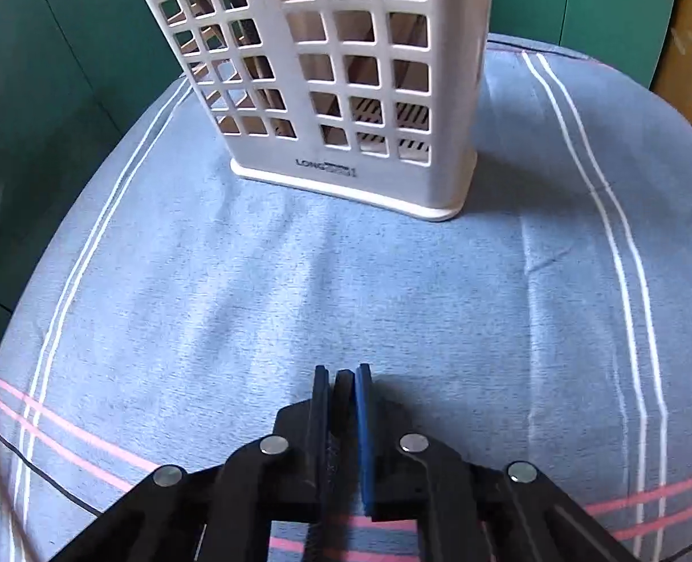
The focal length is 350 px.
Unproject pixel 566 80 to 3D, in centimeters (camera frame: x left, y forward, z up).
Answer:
(-17.1, 20.0, 15.7)

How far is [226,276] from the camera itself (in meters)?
0.162

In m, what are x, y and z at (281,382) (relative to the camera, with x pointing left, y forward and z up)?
(0.025, 0.133, -0.040)

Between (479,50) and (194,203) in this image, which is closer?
(479,50)

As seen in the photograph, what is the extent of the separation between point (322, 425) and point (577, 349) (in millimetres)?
110

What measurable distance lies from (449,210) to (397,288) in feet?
0.155

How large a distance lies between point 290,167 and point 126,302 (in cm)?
11.4

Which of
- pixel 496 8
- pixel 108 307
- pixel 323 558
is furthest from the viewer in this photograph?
pixel 496 8

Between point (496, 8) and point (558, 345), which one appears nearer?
point (558, 345)

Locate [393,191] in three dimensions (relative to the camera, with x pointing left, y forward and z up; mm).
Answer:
(-22, 163, 43)

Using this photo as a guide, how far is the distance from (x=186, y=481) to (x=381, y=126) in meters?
0.135

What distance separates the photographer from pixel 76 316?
16.2 centimetres

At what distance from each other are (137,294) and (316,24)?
15.4 cm

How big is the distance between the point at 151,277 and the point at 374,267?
11.7 centimetres

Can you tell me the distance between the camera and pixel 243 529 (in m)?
0.048

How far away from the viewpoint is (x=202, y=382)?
136 millimetres

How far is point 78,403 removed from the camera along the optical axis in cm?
13.5

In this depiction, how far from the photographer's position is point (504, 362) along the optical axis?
125 millimetres

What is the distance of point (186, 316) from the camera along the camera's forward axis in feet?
0.502

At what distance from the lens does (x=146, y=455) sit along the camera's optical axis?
0.121m

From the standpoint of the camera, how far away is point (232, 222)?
17.9 centimetres

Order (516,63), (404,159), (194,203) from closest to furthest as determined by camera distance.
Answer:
(404,159), (194,203), (516,63)
